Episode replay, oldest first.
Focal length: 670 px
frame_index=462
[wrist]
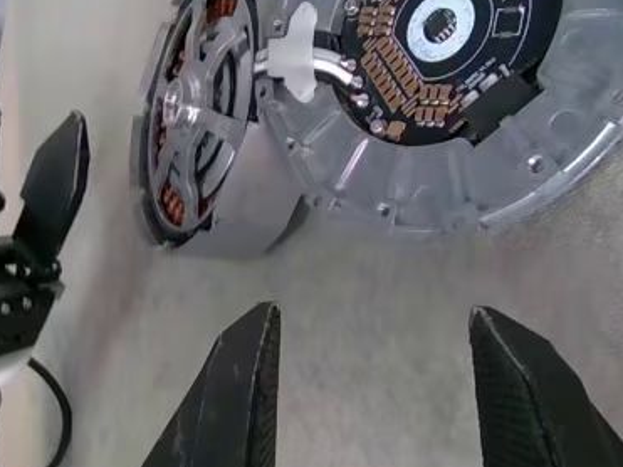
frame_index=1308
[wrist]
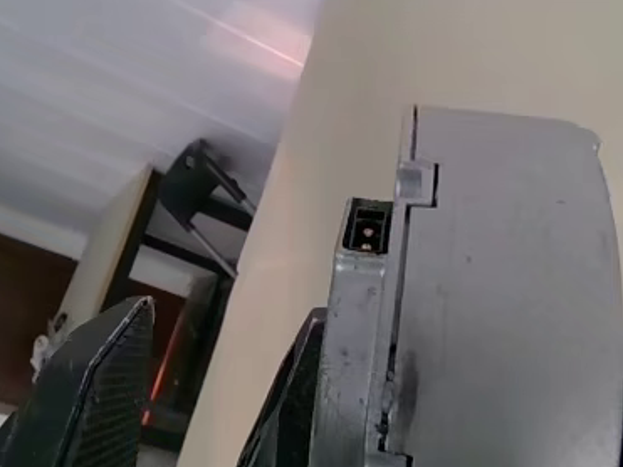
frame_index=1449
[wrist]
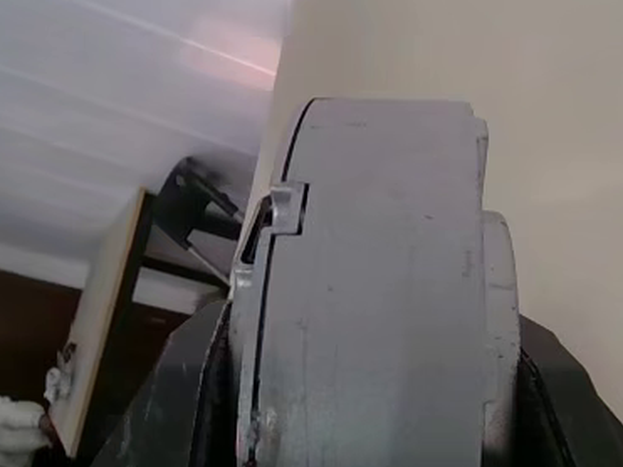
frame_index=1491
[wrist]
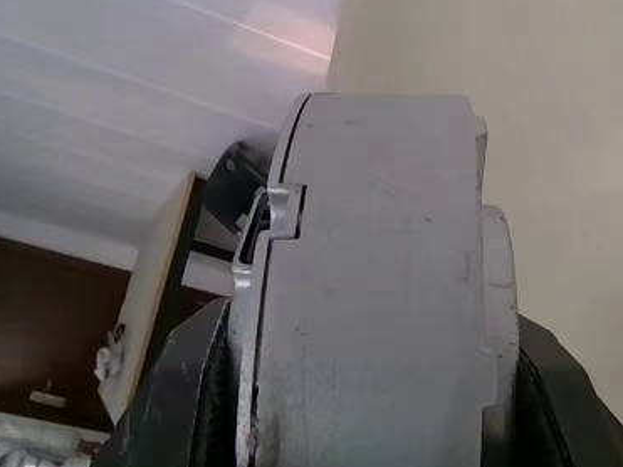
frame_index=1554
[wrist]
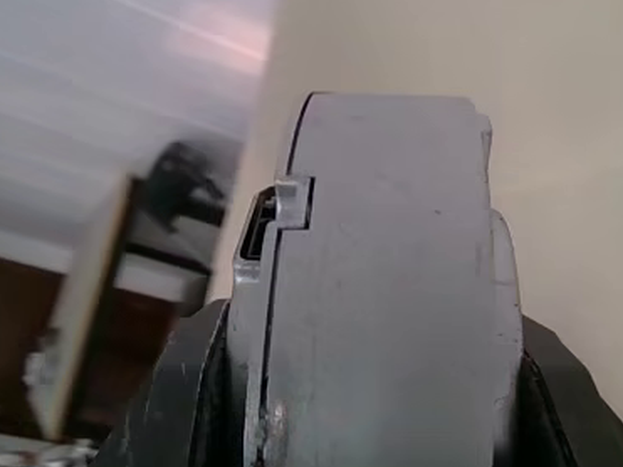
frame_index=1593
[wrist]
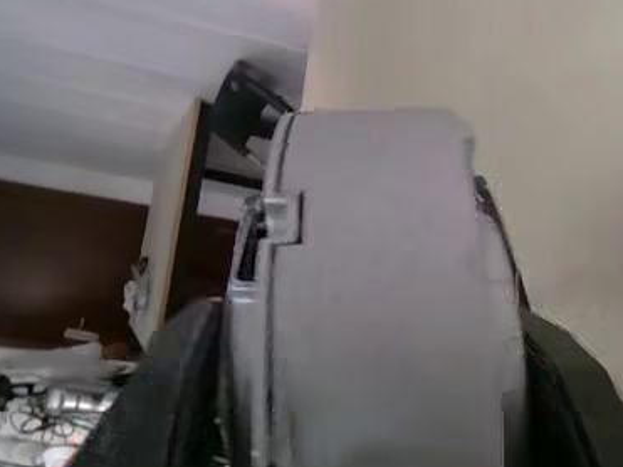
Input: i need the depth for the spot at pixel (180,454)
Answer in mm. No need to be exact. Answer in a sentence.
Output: From the lens, the spot at pixel (180,454) is about 69 mm away.
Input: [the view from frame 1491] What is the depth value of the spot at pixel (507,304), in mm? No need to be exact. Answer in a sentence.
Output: The distance between the lens and the spot at pixel (507,304) is 76 mm.
